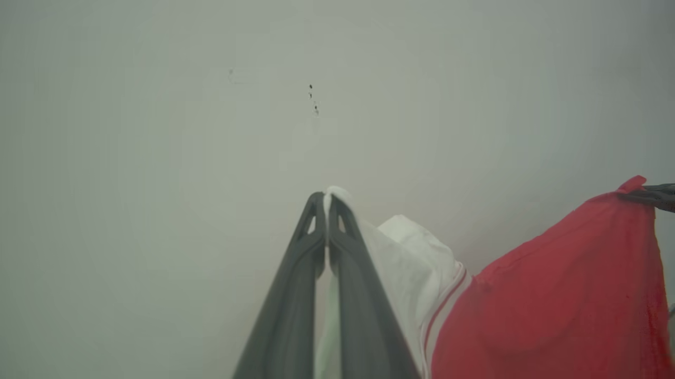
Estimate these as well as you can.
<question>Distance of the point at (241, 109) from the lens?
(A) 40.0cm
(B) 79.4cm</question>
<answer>A</answer>
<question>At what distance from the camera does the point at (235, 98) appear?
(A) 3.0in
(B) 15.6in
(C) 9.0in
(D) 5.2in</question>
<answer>B</answer>
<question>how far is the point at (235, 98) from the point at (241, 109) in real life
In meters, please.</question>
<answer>0.019m.</answer>
